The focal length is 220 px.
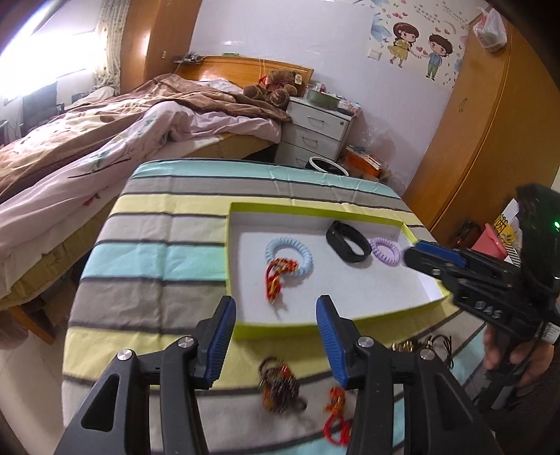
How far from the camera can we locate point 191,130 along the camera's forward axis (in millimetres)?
720

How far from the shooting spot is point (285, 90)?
43.08 inches

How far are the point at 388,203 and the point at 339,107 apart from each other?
1.008m

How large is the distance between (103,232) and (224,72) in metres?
2.035

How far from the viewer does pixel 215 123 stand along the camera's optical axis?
802 mm

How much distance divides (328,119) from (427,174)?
74.8cm

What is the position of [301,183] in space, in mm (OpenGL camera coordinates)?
(43, 111, -380)

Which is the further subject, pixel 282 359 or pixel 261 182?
pixel 261 182

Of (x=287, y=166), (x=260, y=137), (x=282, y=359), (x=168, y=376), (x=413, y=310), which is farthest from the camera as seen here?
(x=260, y=137)

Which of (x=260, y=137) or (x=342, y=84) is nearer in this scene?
(x=260, y=137)

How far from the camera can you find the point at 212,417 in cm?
11.2

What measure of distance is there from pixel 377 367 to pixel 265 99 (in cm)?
152.1

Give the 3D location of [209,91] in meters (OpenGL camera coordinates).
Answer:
(-0.440, 0.994, -1.082)

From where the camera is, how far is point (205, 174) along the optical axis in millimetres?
333

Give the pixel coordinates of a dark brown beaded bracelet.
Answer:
(278, 389)

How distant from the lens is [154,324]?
5.81 inches

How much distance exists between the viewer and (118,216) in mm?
221

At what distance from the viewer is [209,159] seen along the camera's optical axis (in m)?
0.360
